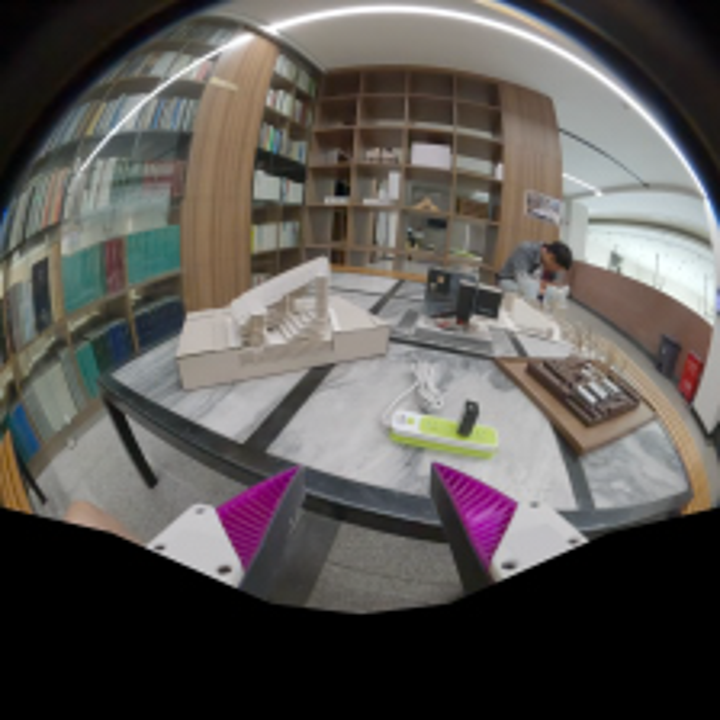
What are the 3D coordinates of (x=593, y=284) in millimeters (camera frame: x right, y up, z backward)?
(5885, 1894, -5028)

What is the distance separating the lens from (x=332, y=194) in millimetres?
3575

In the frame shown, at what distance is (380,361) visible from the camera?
29.75 inches

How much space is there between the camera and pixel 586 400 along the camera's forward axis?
554 millimetres

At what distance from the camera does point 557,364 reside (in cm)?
73.0

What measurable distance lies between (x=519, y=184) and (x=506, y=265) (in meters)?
1.146

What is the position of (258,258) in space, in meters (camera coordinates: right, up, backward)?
(-1.037, 1.025, -2.611)

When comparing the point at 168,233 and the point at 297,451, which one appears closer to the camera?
the point at 297,451

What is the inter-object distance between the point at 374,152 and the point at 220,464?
3.284 metres

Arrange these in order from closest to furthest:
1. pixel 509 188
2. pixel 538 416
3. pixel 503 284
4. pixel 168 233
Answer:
pixel 538 416
pixel 168 233
pixel 503 284
pixel 509 188

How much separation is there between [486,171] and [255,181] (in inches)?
188.93

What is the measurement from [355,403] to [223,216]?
6.425 feet

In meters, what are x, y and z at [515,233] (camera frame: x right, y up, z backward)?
(1.649, 1.341, -2.433)

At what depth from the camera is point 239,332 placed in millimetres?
599

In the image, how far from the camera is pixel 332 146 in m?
3.018

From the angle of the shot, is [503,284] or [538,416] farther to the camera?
[503,284]

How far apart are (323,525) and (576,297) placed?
8.257 meters

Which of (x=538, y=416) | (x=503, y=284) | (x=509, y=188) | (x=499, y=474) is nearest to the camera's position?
(x=499, y=474)

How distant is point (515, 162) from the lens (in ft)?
6.891

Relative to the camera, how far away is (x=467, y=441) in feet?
1.442

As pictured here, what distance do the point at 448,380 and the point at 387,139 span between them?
3426mm

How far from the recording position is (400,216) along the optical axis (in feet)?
9.061

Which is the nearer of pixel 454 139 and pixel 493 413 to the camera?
pixel 493 413
